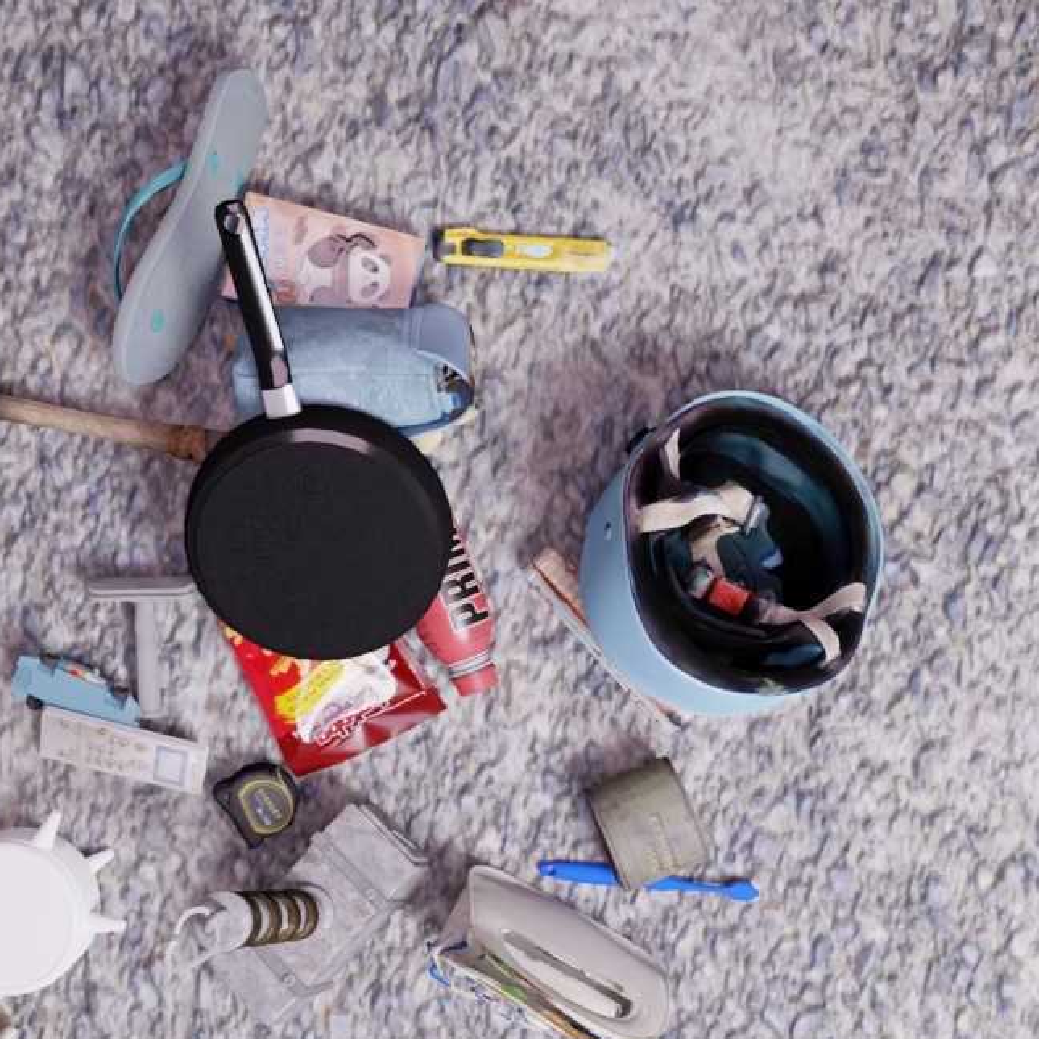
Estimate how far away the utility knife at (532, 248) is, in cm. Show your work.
Opposite edges: (431, 243), (611, 257)
True size across the line of sight: about 14.8 cm
Apparent size = sqrt((611 - 431)^2 + (257 - 243)^2) = 181 px
Focal length: about 1480 px
Distance from the camera = focal length * true size / apparent size = 1480 * 14.8 / 181 = 121.0 cm
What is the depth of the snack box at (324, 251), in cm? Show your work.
Opposite edges: (244, 203), (425, 251)
True size across the line of sight: about 15.1 cm
Apparent size = sqrt((425 - 244)^2 + (251 - 203)^2) = 187 px
Distance from the camera = focal length * true size / apparent size = 1480 * 15.1 / 187 = 119.5 cm
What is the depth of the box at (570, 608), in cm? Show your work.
Opposite edges: (535, 556), (684, 726)
True size across the line of sight: about 18.4 cm
Apparent size = sqrt((684 - 535)^2 + (726 - 556)^2) = 226 px
Distance from the camera = focal length * true size / apparent size = 1480 * 18.4 / 226 = 120.5 cm
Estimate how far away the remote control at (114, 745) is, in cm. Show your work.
Opposite edges: (39, 730), (206, 770)
True size across the line of sight: about 13.9 cm
Apparent size = sqrt((206 - 39)^2 + (770 - 730)^2) = 172 px
Distance from the camera = focal length * true size / apparent size = 1480 * 13.9 / 172 = 119.6 cm
